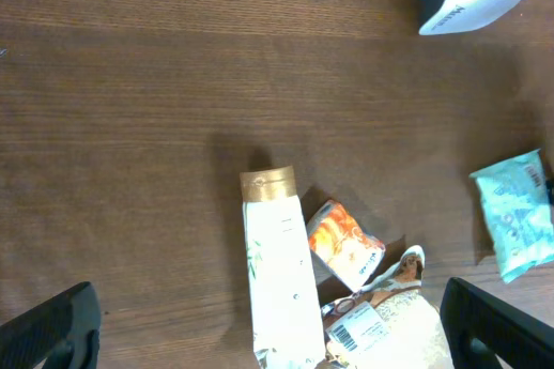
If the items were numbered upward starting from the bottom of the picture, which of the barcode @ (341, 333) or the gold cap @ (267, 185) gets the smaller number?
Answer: The barcode.
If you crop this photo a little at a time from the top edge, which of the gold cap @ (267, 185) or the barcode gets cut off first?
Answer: The gold cap.
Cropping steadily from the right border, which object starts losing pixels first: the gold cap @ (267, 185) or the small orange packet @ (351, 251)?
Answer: The small orange packet.
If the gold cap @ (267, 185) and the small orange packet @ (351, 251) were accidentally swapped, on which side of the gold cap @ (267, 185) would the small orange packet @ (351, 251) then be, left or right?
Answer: Left.
